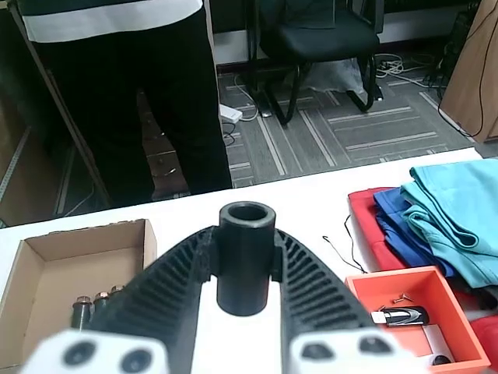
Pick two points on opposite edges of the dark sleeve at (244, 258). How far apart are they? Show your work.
Real size ≈ 2.2 cm
Edge pixels: (219, 257), (273, 260)
Size in pixels = √((273 - 219)² + (260 - 257)²) = 54 px
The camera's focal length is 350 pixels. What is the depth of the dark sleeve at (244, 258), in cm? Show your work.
Depth = focal length · real size / size in pixels = 350 · 2.2 / 54 = 14.3 cm
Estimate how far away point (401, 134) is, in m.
1.61
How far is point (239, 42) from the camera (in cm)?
189.6
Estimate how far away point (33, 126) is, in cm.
150.4
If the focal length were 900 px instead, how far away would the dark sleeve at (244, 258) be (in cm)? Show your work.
Depth = focal length · real size / size in pixels = 900 · 2.2 / 54 = 36.7 cm
